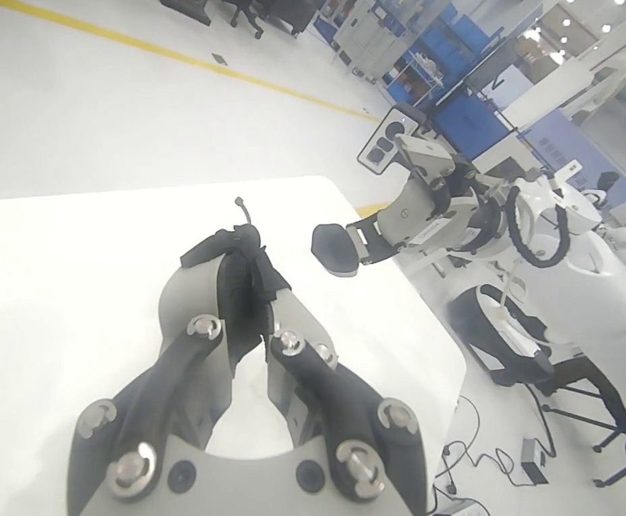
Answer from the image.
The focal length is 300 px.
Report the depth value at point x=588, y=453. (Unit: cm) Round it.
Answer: Approximately 271 cm
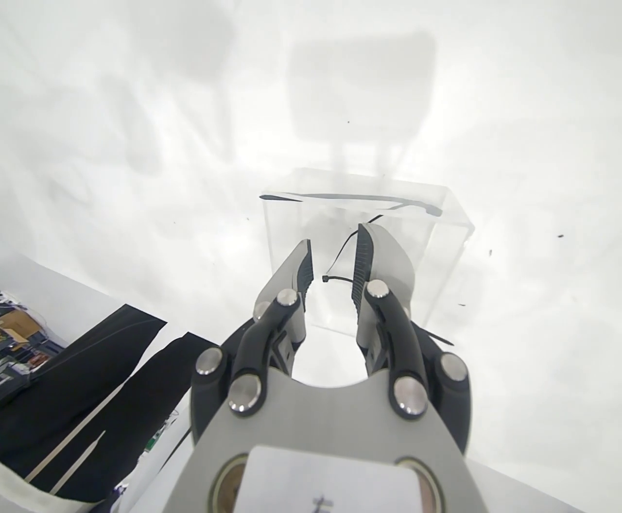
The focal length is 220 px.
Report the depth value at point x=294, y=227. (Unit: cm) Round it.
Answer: Approximately 16 cm
